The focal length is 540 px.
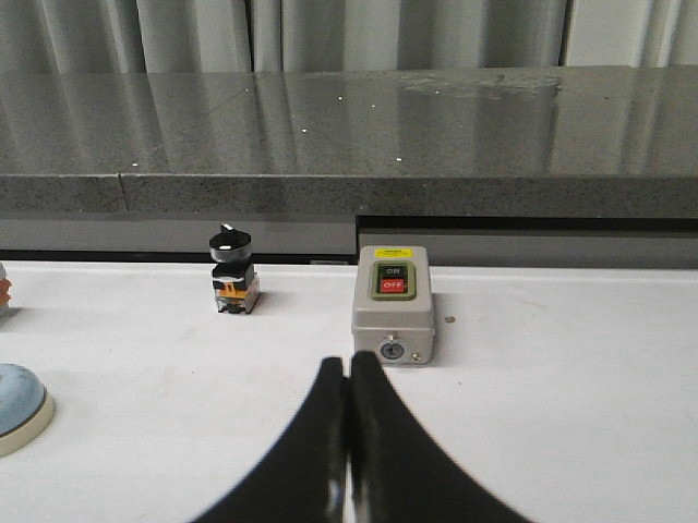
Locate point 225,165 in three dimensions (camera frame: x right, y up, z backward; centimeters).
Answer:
(-11.7, 8.2, -52.5)

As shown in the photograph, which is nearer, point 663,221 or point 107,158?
point 663,221

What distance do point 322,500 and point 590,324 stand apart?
41.9cm

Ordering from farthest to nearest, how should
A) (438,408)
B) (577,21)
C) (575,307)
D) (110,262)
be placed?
(577,21) > (110,262) > (575,307) > (438,408)

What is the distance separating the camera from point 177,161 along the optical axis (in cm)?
53.7

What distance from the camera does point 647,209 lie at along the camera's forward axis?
1.534ft

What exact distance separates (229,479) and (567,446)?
0.200 metres

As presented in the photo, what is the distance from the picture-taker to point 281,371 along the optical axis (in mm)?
395

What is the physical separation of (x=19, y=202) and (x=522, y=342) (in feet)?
1.584

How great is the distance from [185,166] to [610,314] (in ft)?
1.326

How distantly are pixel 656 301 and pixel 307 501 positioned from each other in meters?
0.478

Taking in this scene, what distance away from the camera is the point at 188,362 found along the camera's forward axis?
16.02 inches

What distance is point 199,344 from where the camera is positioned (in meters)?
0.426

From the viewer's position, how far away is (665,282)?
486 mm

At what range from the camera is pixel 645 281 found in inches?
19.17

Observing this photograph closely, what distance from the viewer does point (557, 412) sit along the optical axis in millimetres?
348

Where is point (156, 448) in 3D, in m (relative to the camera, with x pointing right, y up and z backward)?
(-0.116, -0.123, -0.334)

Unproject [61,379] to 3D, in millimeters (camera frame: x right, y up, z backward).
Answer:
(-206, -95, -393)

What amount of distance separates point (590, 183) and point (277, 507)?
1.519ft

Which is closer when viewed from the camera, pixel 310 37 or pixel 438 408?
pixel 438 408

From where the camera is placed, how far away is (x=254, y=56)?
42.48 inches

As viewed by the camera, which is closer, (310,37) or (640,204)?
(640,204)

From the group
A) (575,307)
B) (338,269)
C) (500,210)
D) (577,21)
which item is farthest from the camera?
(577,21)
